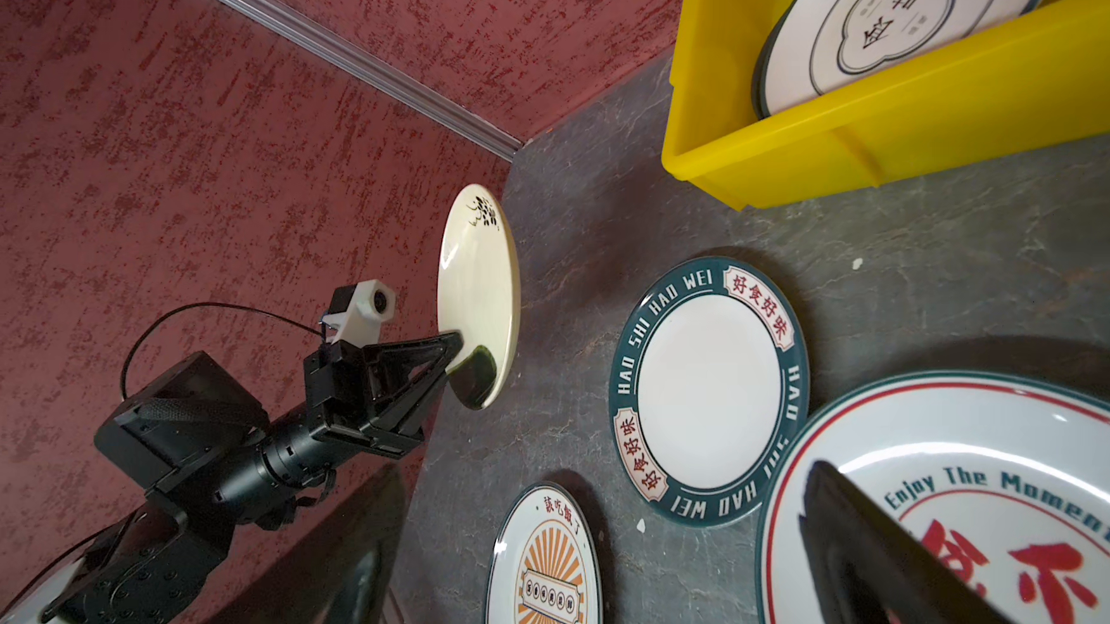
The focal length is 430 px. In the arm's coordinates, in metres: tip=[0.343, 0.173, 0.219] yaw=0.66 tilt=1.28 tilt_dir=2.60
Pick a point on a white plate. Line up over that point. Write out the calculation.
White plate: pixel (1025, 476)
Where the gripper would land: (936, 547)
Offset right in the image: about 0.043 m
Offset up in the image: about 0.021 m
Image right, in the arm's axes = (cos(yaw), sin(yaw)) = (cos(0.66), sin(0.66)) = (0.790, 0.613)
Image up, in the arm's axes = (-sin(yaw), cos(yaw)) = (-0.613, 0.790)
Move = offset right * image right + offset up * image up = 0.043 * (0.790, 0.613) + 0.021 * (-0.613, 0.790) = (0.021, 0.043) m
Goal = tip + move = (0.343, 0.173) + (0.021, 0.043) = (0.364, 0.216) m
Length of the move = sqrt(0.021^2 + 0.043^2) = 0.048 m
Lined up before the move (within 0.02 m)? 0.048 >= 0.02, so no
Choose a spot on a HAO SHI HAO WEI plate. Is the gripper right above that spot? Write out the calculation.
HAO SHI HAO WEI plate: pixel (708, 378)
Where the gripper would land: (936, 547)
Offset right in the image: about -0.109 m
Offset up in the image: about 0.106 m
Image right, in the arm's axes = (cos(yaw), sin(yaw)) = (cos(0.66), sin(0.66)) = (0.790, 0.613)
Image up, in the arm's axes = (-sin(yaw), cos(yaw)) = (-0.613, 0.790)
Move = offset right * image right + offset up * image up = -0.109 * (0.790, 0.613) + 0.106 * (-0.613, 0.790) = (-0.151, 0.017) m
Goal = tip + move = (0.343, 0.173) + (-0.151, 0.017) = (0.192, 0.190) m
Length of the move = sqrt((-0.151)^2 + 0.017^2) = 0.152 m
Lined up (within 0.02 m)? 0.152 >= 0.02, so no
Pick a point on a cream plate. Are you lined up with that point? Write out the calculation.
Cream plate: pixel (480, 270)
Where the gripper would land: (936, 547)
Offset right in the image: about -0.201 m
Offset up in the image: about 0.179 m
Image right, in the arm's axes = (cos(yaw), sin(yaw)) = (cos(0.66), sin(0.66)) = (0.790, 0.613)
Image up, in the arm's axes = (-sin(yaw), cos(yaw)) = (-0.613, 0.790)
Move = offset right * image right + offset up * image up = -0.201 * (0.790, 0.613) + 0.179 * (-0.613, 0.790) = (-0.269, 0.018) m
Goal = tip + move = (0.343, 0.173) + (-0.269, 0.018) = (0.074, 0.191) m
Length of the move = sqrt((-0.269)^2 + 0.018^2) = 0.270 m
Lined up (within 0.02 m)? 0.270 >= 0.02, so no
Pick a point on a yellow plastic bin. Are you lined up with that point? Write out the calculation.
Yellow plastic bin: pixel (1097, 64)
Where the gripper would land: (936, 547)
Offset right in the image: about 0.133 m
Offset up in the image: about 0.137 m
Image right, in the arm's axes = (cos(yaw), sin(yaw)) = (cos(0.66), sin(0.66)) = (0.790, 0.613)
Image up, in the arm's axes = (-sin(yaw), cos(yaw)) = (-0.613, 0.790)
Move = offset right * image right + offset up * image up = 0.133 * (0.790, 0.613) + 0.137 * (-0.613, 0.790) = (0.021, 0.190) m
Goal = tip + move = (0.343, 0.173) + (0.021, 0.190) = (0.364, 0.363) m
Length of the move = sqrt(0.021^2 + 0.190^2) = 0.191 m
Lined up (within 0.02 m)? 0.191 >= 0.02, so no
